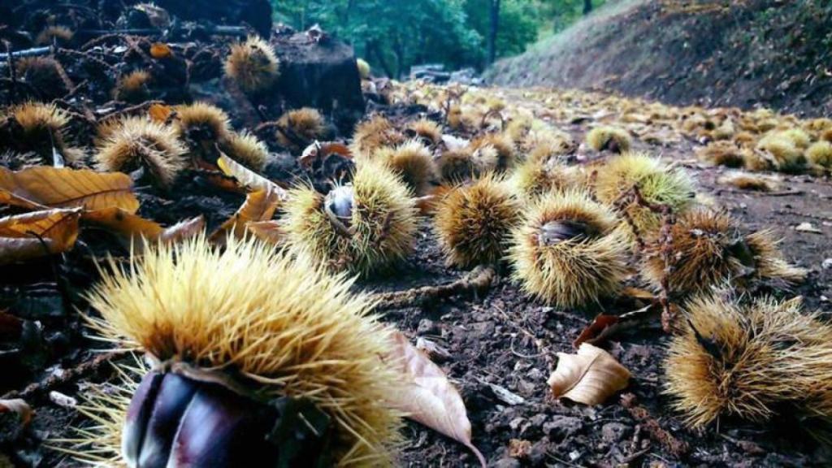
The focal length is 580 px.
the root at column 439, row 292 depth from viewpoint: 25.6 centimetres
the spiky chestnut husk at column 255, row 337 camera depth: 12.3 centimetres
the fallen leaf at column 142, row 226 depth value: 24.1 centimetres
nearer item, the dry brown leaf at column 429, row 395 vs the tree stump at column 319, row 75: the dry brown leaf
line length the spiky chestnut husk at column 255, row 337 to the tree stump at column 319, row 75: 54.4 centimetres
